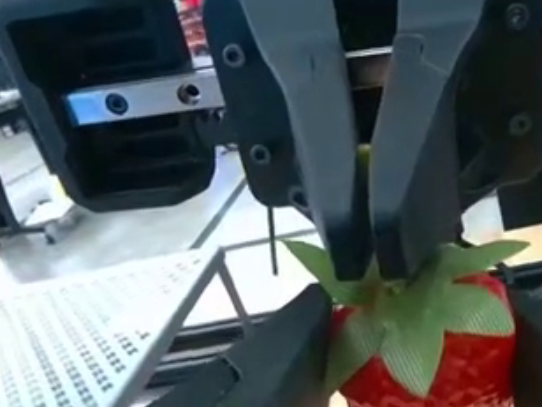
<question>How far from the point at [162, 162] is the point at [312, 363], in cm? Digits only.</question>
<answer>10.6</answer>
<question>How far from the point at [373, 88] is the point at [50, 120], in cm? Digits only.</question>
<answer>8.5</answer>
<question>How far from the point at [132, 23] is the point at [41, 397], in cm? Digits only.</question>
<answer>27.4</answer>
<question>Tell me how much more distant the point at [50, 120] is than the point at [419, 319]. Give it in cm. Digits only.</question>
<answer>7.0</answer>
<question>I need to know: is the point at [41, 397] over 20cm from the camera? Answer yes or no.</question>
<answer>Yes.</answer>
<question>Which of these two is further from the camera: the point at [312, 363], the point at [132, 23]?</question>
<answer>point at [132, 23]</answer>
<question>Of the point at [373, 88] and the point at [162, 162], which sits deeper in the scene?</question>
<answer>point at [162, 162]</answer>
